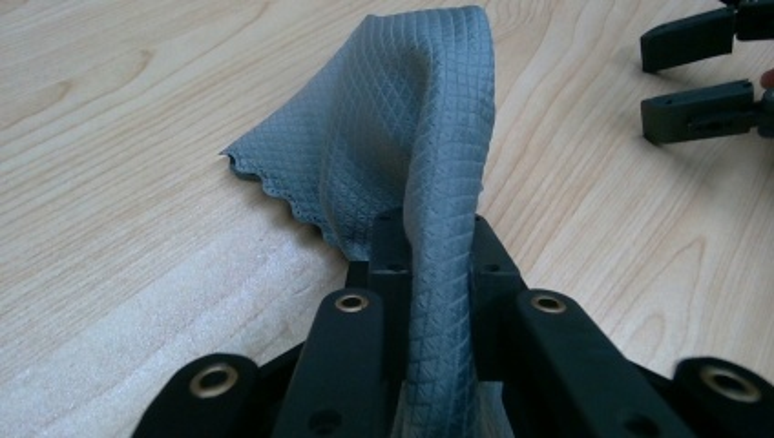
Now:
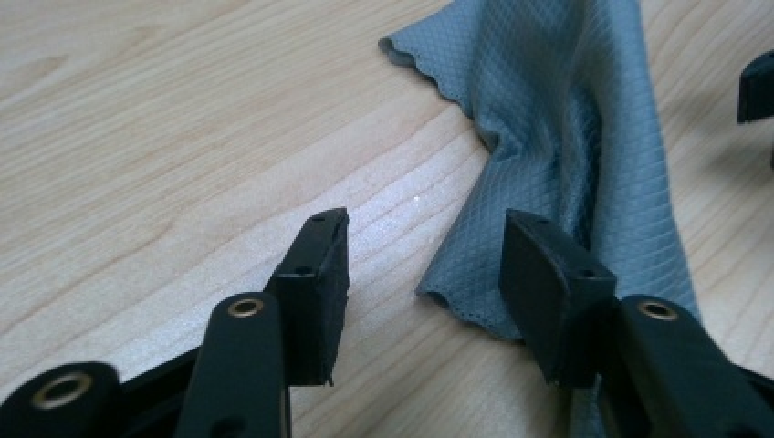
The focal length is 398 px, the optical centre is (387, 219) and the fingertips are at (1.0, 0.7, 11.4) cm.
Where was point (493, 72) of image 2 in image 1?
[348, 184]
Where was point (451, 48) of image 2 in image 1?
[300, 158]
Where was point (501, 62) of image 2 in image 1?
[356, 172]
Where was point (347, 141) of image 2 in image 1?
[172, 292]
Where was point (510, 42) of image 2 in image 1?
[360, 146]
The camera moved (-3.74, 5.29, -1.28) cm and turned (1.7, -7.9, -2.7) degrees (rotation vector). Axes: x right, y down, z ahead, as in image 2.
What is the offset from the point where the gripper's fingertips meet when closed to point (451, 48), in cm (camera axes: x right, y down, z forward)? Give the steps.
In image 1: (300, 158)
Lens distortion: small
With the camera's turn undone = (300, 158) rotated by (-1.7, 7.9, 2.7) degrees = (359, 168)
Shift in y = 168 − 48 = 120 px
Pixels from centre = 168 − 219 = -51 px
Depth = (focal length × move down − pixels from centre × move ahead) / shift = (398 × 5.29 − (-51) × (-1.28)) / 120 = (2105.42 − 65.28) / 120 = 2040.14 / 120 = 17.0 cm
Right of the camera = (x − centre x) × depth / focal length = (451 − 387) × 17.0 / 398 = 2.7 cm
Down from the camera = (y − centre y) × depth / focal length = (48 − 219) × 17.0 / 398 = -7.3 cm
From the fingertips = (right, down, depth) − fingertips = (2.7, -7.3, 17.0) − (1.0, 0.7, 11.4) = (1.7, -8.0, 5.6) cm
Between the fingers? no
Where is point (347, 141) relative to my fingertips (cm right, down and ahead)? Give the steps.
In image 1: (172, 292)
Lens distortion: small
With the camera's turn undone = (172, 292) rotated by (-1.7, 7.9, 2.7) degrees = (234, 291)
Shift in y = 291 − 141 = 150 px
Pixels from centre = 291 − 219 = 72 px
Depth = (focal length × move down − pixels from centre × move ahead) / shift = (398 × 5.29 − 72 × (-1.28)) / 150 = (2105.42 − (-92.16)) / 150 = 2197.58 / 150 = 14.7 cm
Right of the camera = (x − centre x) × depth / focal length = (347 − 387) × 14.7 / 398 = -1.5 cm
Down from the camera = (y − centre y) × depth / focal length = (141 − 219) × 14.7 / 398 = -2.9 cm
From the fingertips = (right, down, depth) − fingertips = (-1.5, -2.9, 14.7) − (1.0, 0.7, 11.4) = (-2.5, -3.6, 3.3) cm
Between the fingers? no
